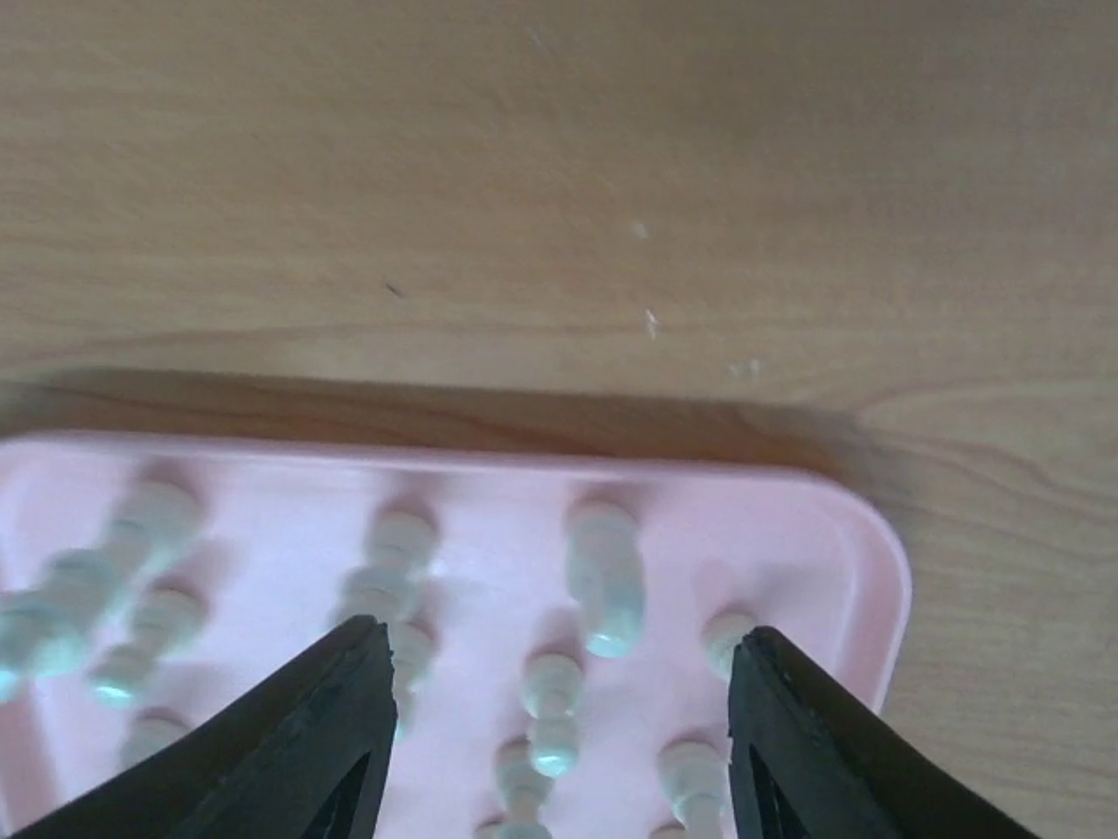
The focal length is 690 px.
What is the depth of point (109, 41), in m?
0.12
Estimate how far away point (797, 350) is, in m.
0.15
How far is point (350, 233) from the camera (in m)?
0.14
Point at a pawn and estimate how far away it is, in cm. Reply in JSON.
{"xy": [549, 694], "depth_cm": 16.4}
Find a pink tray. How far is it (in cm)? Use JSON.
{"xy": [786, 546], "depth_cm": 16.1}
